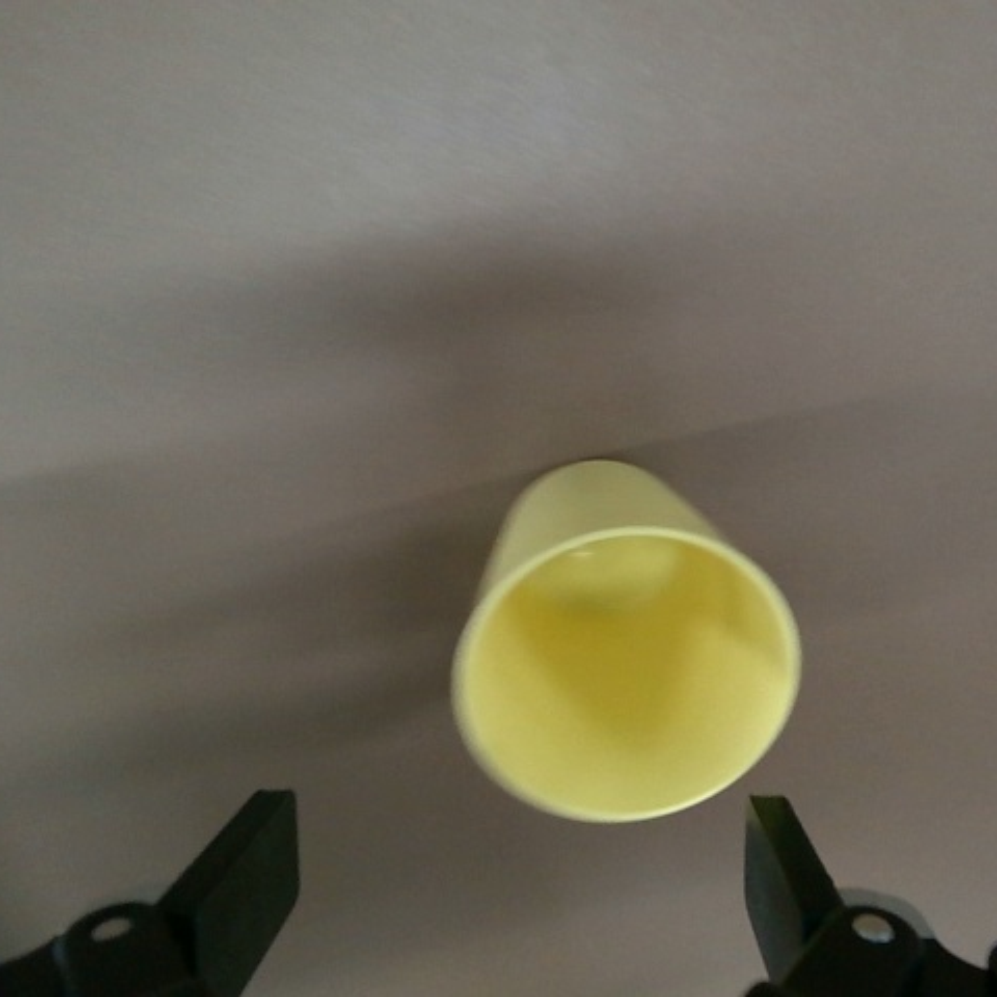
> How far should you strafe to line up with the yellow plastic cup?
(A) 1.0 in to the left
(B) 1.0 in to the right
B
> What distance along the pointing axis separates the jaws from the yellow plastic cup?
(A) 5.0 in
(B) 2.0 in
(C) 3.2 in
C
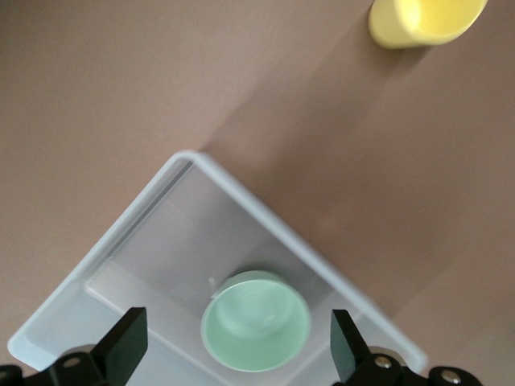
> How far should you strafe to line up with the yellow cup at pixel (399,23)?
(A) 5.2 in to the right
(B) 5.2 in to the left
A
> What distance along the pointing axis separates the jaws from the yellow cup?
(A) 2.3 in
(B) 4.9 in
B
